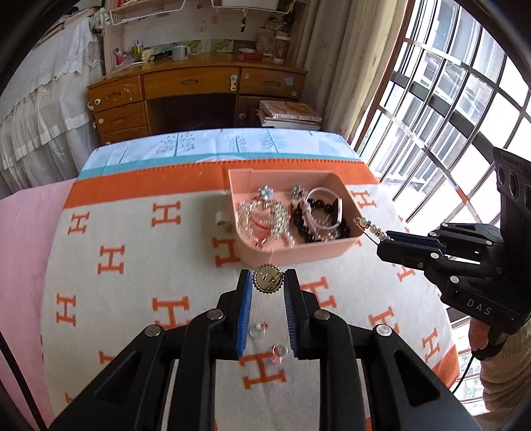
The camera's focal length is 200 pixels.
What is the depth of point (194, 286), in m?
0.224
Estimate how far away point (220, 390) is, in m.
0.159
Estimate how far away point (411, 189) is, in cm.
151.0
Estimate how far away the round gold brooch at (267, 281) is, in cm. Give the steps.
Physical span: about 2.0 cm
Endpoints: (266, 293), (269, 263)
Span in the image = sqrt((269 - 266)^2 + (293 - 263)^2) = 30 px
Distance from the camera = focal length * physical span / span in the image = 200 * 2.0 / 30 = 13.3 cm
